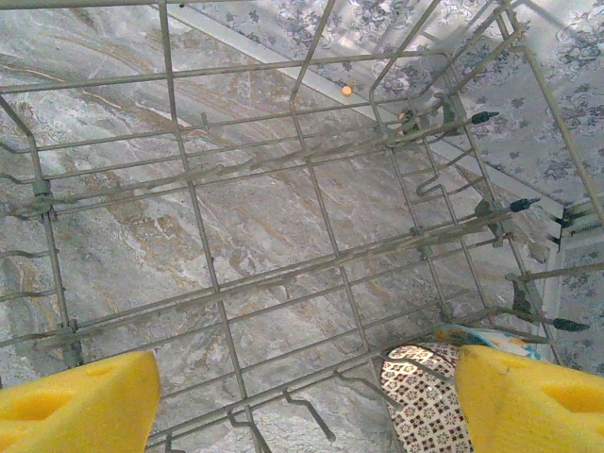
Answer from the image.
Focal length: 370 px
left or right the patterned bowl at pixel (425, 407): Right
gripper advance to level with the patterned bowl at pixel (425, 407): 0.152 meters
